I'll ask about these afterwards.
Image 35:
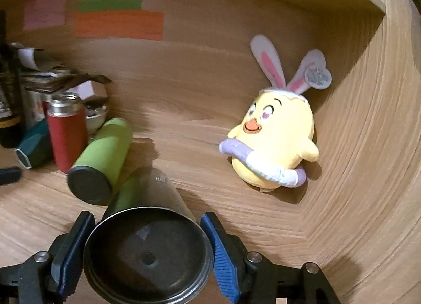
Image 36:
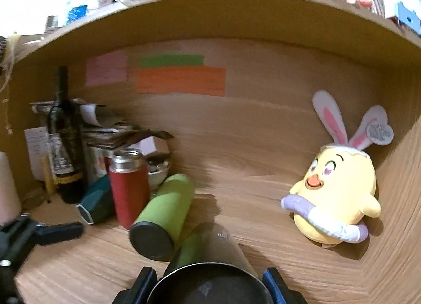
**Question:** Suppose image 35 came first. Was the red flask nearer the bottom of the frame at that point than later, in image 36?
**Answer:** no

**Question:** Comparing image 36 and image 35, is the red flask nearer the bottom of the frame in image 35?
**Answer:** no

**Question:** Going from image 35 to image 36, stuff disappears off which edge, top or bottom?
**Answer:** bottom

